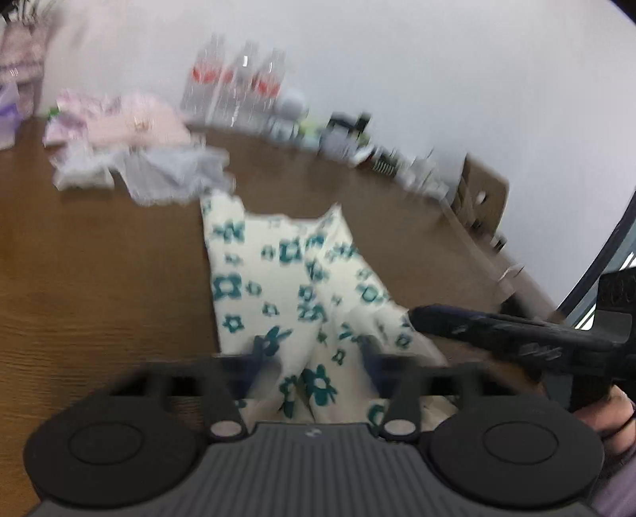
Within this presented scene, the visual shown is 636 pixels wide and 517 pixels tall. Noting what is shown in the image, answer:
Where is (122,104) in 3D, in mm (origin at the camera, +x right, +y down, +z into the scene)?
(-352, -300, 404)

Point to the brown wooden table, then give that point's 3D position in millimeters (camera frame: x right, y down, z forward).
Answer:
[99,278], at (-165, 9, 188)

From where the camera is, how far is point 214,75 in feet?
1.68

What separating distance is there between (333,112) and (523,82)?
0.79 metres

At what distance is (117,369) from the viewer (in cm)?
14.5

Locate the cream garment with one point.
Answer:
(278, 278)

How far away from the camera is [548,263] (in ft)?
3.55

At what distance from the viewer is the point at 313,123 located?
713 millimetres

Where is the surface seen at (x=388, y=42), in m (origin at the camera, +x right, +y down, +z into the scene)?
(0.198, -0.587, 0.595)

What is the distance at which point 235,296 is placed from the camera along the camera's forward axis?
0.22 m

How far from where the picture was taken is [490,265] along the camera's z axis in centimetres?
56.8

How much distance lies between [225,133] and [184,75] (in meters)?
0.18

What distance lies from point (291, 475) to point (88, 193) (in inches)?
13.70

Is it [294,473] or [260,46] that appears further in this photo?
[260,46]

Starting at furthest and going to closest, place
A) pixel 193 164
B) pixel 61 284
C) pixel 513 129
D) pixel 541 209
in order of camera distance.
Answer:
1. pixel 541 209
2. pixel 513 129
3. pixel 193 164
4. pixel 61 284

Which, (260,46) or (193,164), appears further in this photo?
(260,46)

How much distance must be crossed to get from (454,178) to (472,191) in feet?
0.26

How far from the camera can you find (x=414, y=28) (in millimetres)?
572

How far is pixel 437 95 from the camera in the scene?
0.73m
